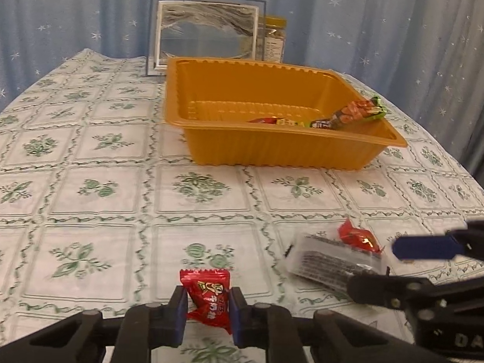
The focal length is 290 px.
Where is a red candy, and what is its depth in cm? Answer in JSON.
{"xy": [207, 288], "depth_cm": 15.5}
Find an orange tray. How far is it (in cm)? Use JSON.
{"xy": [213, 98], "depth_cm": 40.2}
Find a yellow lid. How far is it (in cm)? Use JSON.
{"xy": [275, 21], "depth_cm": 47.4}
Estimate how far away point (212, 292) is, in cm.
15.4
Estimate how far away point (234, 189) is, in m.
0.275
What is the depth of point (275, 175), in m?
0.297
